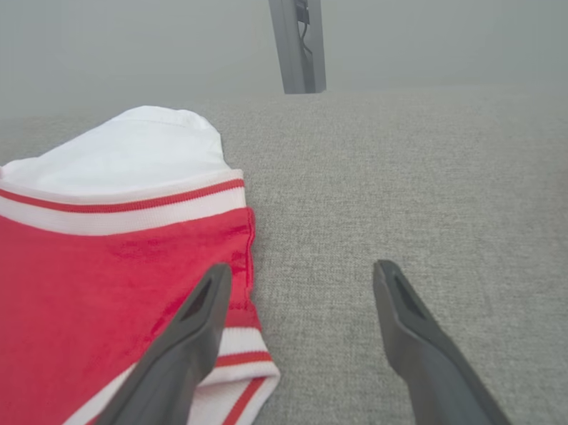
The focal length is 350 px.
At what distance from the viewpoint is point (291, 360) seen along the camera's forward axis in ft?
0.393

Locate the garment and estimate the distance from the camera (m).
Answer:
[18, 277], 0.157 m

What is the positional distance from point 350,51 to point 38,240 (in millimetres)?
480

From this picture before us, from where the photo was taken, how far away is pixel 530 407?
0.100 meters

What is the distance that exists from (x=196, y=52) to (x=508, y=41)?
45.1 cm

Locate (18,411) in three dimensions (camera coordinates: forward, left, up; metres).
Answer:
(0.116, 0.088, -0.066)

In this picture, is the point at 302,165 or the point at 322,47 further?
the point at 322,47

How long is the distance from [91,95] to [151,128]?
53.4 cm

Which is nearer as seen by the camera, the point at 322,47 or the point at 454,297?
the point at 454,297

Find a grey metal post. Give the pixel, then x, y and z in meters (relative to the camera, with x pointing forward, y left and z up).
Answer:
(289, 26), at (0.505, -0.008, 0.271)

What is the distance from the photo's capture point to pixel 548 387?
102 millimetres

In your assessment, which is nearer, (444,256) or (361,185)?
(444,256)

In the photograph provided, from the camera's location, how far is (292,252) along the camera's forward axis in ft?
0.503

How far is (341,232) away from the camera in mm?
158

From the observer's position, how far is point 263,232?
0.165 meters

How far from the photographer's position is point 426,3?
447mm

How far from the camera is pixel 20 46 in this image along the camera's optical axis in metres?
0.598

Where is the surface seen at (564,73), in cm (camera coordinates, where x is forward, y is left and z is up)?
(46.8, -39.4, 19.6)

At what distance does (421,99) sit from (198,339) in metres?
0.231
